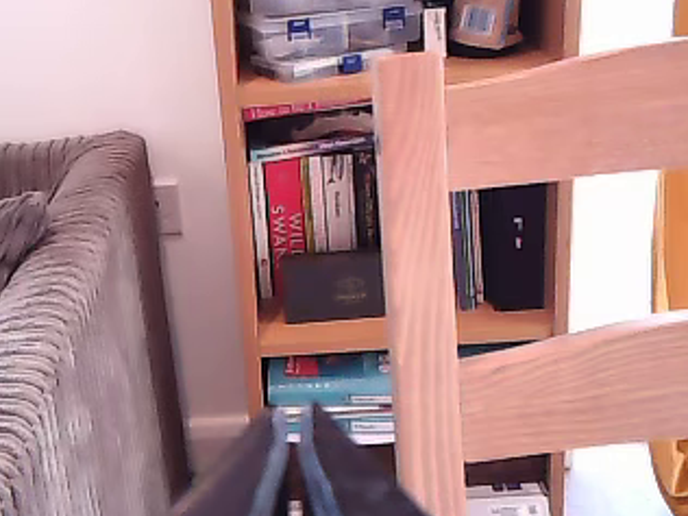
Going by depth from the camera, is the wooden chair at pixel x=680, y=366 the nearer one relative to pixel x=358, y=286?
Yes

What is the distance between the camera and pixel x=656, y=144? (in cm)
39.7 centimetres

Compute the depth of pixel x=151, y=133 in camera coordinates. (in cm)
141.6 centimetres

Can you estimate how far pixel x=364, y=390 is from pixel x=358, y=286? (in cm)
13.7 centimetres

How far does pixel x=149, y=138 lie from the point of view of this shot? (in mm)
1418 millimetres

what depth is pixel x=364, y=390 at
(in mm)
1270 millimetres

